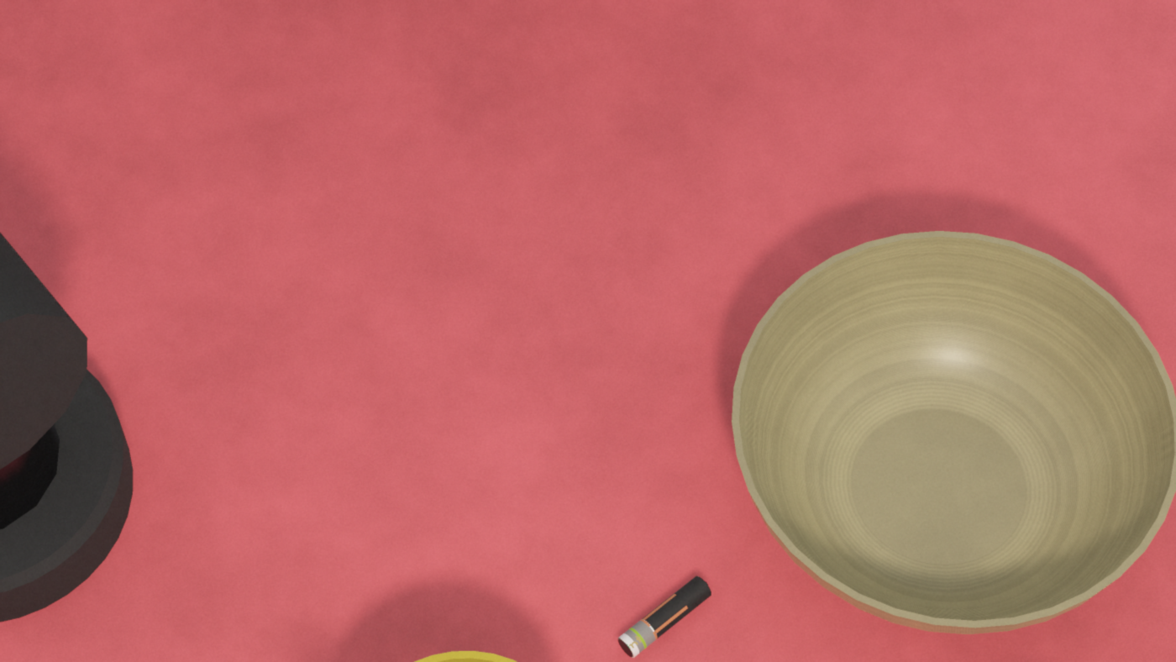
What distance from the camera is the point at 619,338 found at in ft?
3.683

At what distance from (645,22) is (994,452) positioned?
0.280 m

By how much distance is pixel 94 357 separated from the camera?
3.666 ft

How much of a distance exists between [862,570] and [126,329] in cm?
34.6

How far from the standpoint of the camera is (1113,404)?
1.069m

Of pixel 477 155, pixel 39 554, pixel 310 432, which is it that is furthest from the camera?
pixel 477 155

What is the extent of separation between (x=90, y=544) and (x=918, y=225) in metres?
0.401

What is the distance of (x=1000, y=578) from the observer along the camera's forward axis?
1.055 meters

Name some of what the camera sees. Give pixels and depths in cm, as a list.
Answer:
- battery [664, 617]: 104.3 cm

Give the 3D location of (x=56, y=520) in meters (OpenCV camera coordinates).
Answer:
(-0.221, 0.079, 1.038)

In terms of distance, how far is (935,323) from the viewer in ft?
3.607

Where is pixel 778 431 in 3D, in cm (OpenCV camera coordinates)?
(8.1, 4.3, 107.0)

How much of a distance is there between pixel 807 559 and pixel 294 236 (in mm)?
301

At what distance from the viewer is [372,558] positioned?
1068mm

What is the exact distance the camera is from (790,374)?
3.538 feet

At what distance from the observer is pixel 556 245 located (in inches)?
45.17

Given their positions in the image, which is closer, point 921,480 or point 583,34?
point 921,480

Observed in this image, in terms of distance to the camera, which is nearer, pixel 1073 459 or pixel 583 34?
pixel 1073 459
